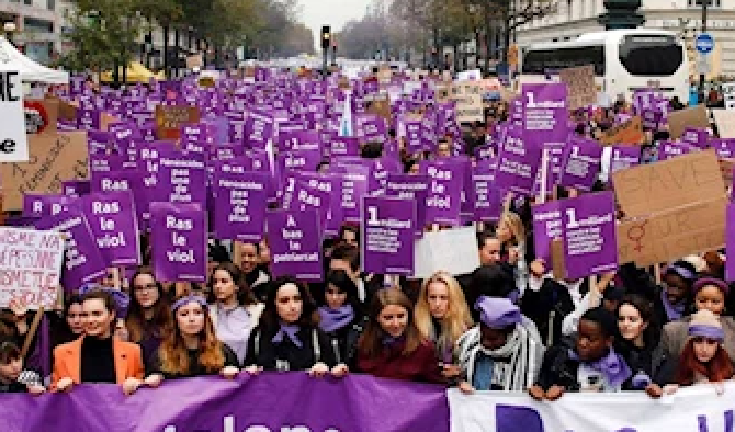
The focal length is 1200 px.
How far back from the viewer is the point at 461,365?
5790 millimetres

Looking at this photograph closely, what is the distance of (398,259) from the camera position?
753 cm

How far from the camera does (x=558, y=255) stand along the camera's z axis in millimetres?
7724

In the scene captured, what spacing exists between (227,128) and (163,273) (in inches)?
395

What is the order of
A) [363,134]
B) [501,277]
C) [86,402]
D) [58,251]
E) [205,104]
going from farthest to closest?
1. [205,104]
2. [363,134]
3. [501,277]
4. [58,251]
5. [86,402]

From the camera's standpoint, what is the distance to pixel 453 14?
63161 millimetres

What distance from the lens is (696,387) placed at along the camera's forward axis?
529cm

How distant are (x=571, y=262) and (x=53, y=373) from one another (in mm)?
3031

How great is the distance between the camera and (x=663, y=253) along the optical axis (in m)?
7.64

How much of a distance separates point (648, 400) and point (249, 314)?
2625 mm

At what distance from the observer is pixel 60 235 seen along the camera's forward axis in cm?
660

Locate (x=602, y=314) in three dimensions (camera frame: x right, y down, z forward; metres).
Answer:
(1.12, 0.47, 5.74)

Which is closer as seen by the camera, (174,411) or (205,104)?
(174,411)

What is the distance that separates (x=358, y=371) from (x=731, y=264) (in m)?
2.36

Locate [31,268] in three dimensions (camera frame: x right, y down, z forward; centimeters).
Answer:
(-181, 28, 647)

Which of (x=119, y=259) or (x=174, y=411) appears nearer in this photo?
(x=174, y=411)

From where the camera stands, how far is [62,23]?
60.0 meters

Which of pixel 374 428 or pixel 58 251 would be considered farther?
pixel 58 251

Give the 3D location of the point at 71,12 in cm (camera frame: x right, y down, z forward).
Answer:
(-1502, -1034, 6105)

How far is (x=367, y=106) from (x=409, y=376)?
19200 millimetres

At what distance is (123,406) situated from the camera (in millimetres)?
5307

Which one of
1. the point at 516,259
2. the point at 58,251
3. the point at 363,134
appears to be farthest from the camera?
the point at 363,134

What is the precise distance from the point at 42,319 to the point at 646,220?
12.2 feet
